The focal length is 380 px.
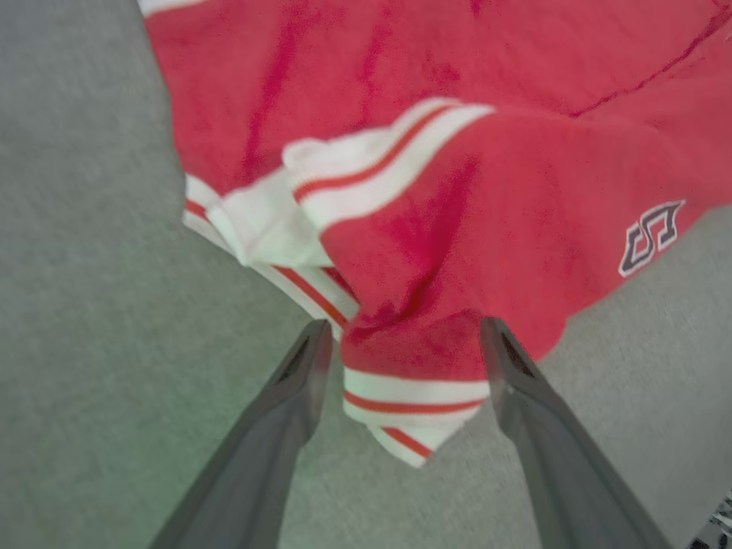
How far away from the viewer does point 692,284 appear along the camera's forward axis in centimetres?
20.3

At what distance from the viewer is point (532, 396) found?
0.076 metres

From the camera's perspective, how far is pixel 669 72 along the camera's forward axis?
21.4 cm

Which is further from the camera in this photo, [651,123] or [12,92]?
[651,123]

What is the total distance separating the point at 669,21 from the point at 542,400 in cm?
31.5

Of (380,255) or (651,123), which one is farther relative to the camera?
(651,123)

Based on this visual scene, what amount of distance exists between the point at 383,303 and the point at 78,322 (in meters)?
0.104

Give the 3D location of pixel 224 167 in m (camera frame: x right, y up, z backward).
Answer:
(-0.053, 0.041, -0.148)

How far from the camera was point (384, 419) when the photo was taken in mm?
133

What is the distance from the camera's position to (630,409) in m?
0.184

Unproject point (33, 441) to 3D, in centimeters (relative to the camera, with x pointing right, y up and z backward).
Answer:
(-10.7, -5.4, -12.9)

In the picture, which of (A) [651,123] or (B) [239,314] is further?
(A) [651,123]

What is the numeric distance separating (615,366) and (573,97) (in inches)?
5.86

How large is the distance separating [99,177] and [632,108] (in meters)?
0.264

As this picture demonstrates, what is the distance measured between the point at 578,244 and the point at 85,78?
0.216 m

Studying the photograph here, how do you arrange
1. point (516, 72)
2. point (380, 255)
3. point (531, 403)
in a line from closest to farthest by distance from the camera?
1. point (531, 403)
2. point (380, 255)
3. point (516, 72)

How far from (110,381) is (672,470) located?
0.279m

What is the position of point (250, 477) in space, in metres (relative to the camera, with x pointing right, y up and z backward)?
(-0.019, -0.034, -0.066)

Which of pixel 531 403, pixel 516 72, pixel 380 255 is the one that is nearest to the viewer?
pixel 531 403

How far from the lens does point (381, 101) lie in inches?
6.37

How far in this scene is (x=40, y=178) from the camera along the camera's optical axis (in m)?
0.142

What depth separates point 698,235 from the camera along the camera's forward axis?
209 mm

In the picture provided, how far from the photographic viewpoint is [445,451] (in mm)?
155
